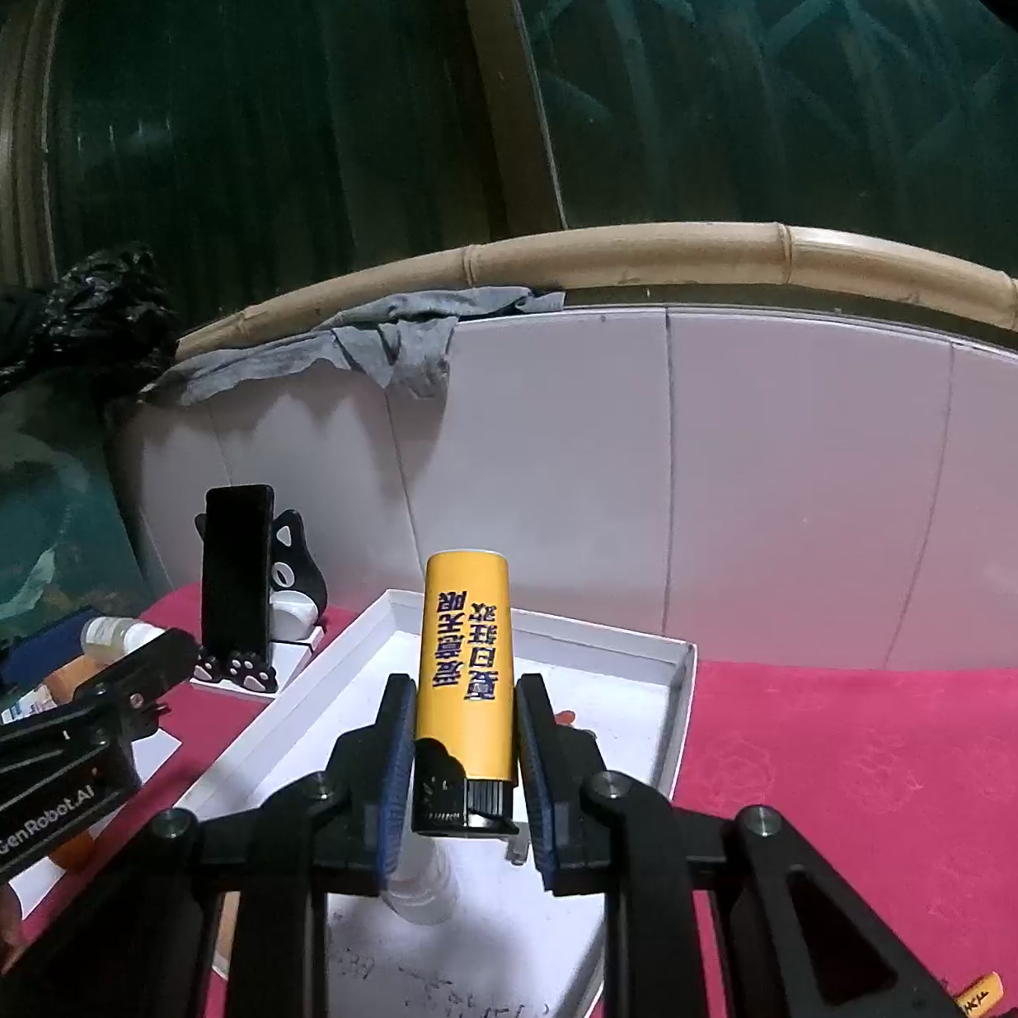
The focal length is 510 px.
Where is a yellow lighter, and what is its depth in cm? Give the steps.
Position in the image: (466, 662)
Edges: (418, 693), (513, 693)
Apparent size = 513 - 418 = 95 px
Actual size ≈ 2.3 cm
Distance = focal length × actual size / apparent size = 510 × 2.3 / 95 = 12.3 cm
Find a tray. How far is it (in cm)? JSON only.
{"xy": [499, 986], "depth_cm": 17.8}
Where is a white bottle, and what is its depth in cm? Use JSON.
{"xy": [109, 636], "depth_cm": 16.2}
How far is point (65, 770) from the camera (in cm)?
8.5
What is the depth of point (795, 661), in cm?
32.1
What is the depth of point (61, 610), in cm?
41.3
